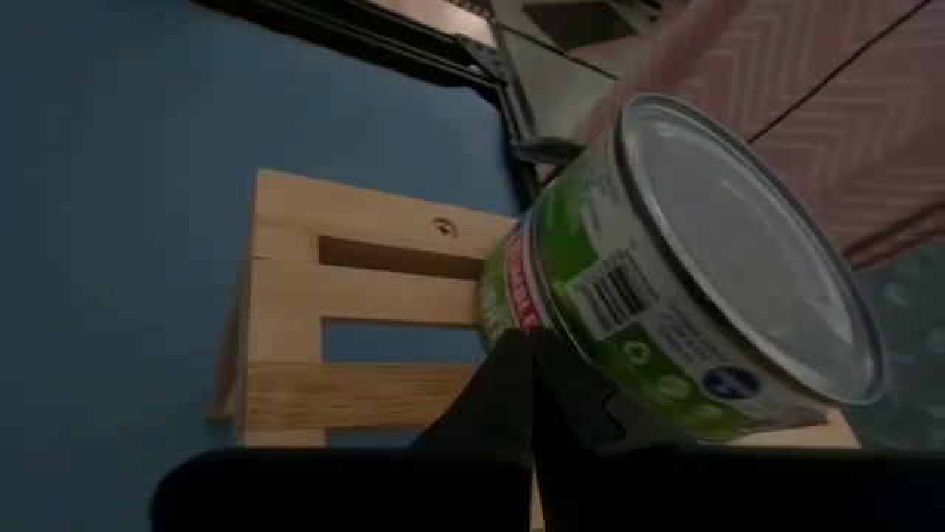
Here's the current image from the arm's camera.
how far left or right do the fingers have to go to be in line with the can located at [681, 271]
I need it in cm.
right by 2.9cm
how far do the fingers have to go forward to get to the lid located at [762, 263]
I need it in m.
0.011m
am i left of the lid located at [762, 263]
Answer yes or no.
yes
